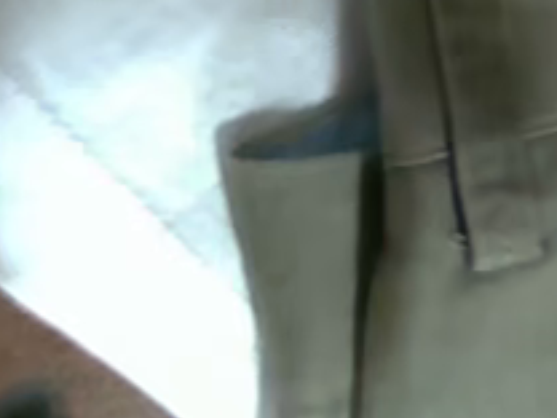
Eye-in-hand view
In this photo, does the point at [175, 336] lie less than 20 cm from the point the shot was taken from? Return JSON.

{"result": true}

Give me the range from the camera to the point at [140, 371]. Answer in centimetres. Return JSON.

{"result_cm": 13.8}

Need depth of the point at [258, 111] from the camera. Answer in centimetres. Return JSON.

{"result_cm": 12.9}

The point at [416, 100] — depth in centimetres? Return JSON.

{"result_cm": 12.9}

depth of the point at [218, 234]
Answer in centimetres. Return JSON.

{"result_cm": 13.4}

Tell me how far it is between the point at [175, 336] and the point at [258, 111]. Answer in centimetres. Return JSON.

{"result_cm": 3.6}

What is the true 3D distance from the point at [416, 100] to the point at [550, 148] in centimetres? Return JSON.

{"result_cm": 2.6}

